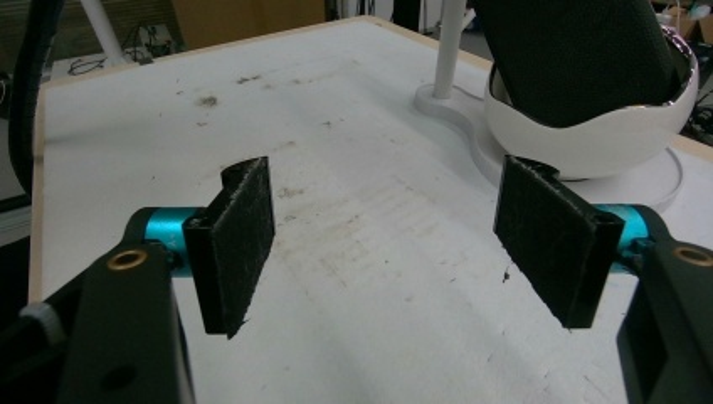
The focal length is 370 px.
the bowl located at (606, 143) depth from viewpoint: 234 mm
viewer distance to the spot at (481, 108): 378 mm
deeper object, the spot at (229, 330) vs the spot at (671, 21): The spot at (671, 21)
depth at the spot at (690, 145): 358 mm
